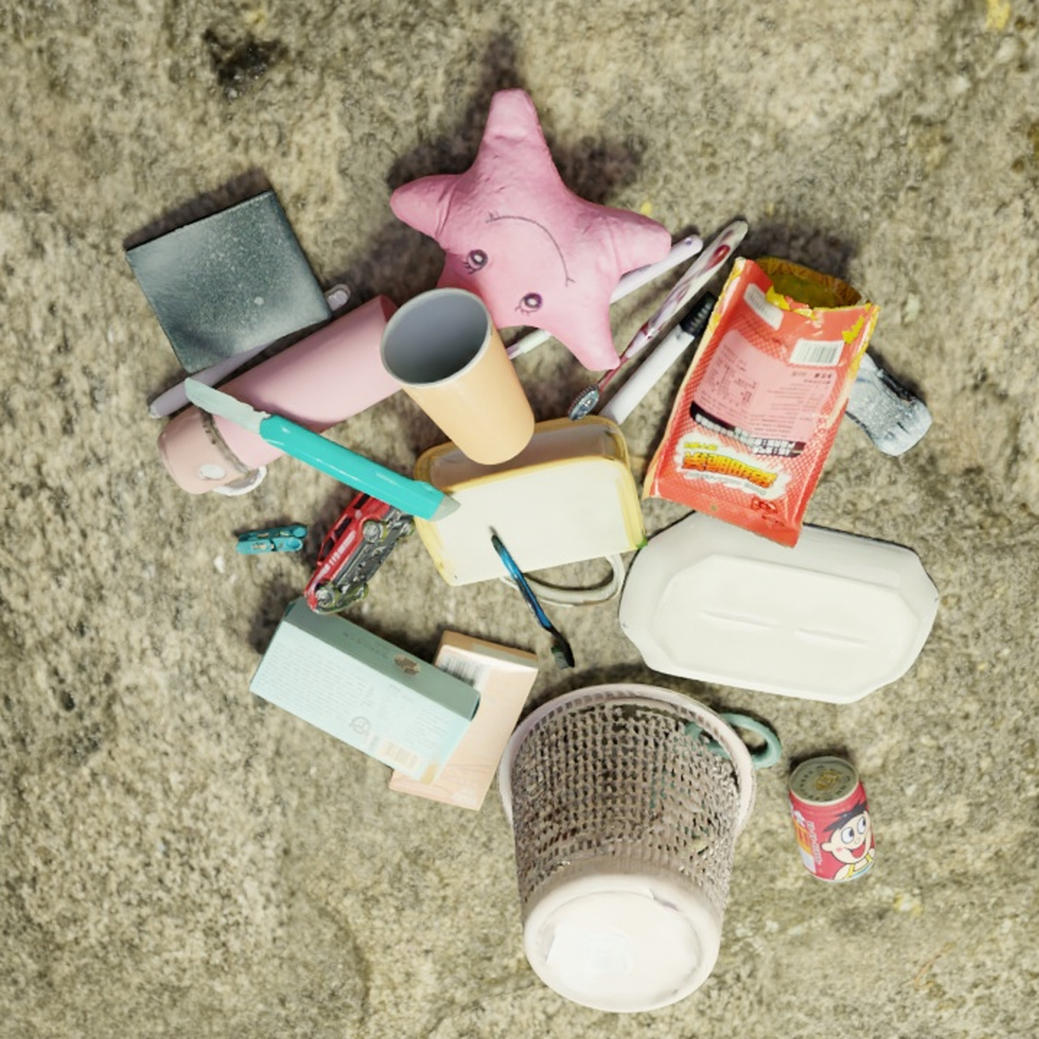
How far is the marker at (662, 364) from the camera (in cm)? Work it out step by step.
Edges: (715, 297), (608, 418)
Actual size across the view ≈ 12.0 cm
Size in the image = sqrt((715 - 608)^2 + (418 - 297)^2) = 162 px
Focal length ≈ 1320 px
Distance = focal length * actual size / size in the image = 1320 * 12.0 / 162 = 97.8 cm
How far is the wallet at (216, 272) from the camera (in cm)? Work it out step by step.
Edges: (155, 315), (305, 252)
Actual size across the view ≈ 11.4 cm
Size in the image = sqrt((305 - 155)^2 + (315 - 252)^2) = 163 px
Distance = focal length * actual size / size in the image = 1320 * 11.4 / 163 = 92.3 cm
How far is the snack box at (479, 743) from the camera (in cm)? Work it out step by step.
Edges: (494, 642), (437, 802)
Actual size across the view ≈ 14.4 cm
Size in the image = sqrt((494 - 437)^2 + (802 - 642)^2) = 170 px
Distance = focal length * actual size / size in the image = 1320 * 14.4 / 170 = 111.8 cm
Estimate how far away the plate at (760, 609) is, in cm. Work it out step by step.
Edges: (625, 581), (929, 633)
Actual size across the view ≈ 25.3 cm
Size in the image = sqrt((929 - 625)^2 + (633 - 581)^2) = 308 px
Distance = focal length * actual size / size in the image = 1320 * 25.3 / 308 = 108.4 cm
